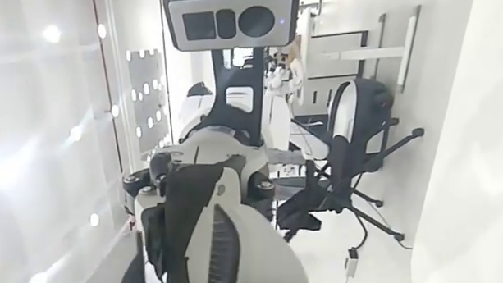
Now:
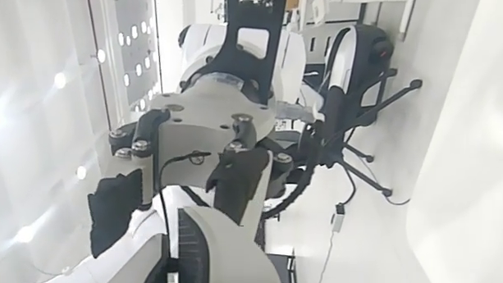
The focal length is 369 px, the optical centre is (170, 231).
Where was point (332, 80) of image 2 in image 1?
[336, 130]
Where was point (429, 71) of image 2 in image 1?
[430, 120]
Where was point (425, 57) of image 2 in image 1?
[425, 107]
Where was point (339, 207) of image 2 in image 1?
[352, 251]
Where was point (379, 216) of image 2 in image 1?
[392, 261]
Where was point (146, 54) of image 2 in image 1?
[157, 108]
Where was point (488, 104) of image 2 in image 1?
[476, 158]
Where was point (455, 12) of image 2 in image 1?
[449, 66]
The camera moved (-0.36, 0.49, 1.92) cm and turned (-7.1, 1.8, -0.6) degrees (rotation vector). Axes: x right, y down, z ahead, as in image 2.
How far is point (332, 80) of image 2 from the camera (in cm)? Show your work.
Match in image 1: (336, 130)
Lens distortion: small
Without the rotation = (336, 130) rotated by (7.1, -1.8, 0.6) degrees = (330, 82)
Disparity in x = 330 − 332 = -2 px, too small to triangulate
Depth by eye ≈ 276.3 cm
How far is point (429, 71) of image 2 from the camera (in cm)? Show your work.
Match in image 1: (430, 120)
Lens distortion: small
Without the rotation = (430, 120) rotated by (7.1, -1.8, 0.6) degrees = (426, 74)
Disparity in x = 426 − 429 = -3 px, too small to triangulate
Depth by eye ≈ 200.7 cm
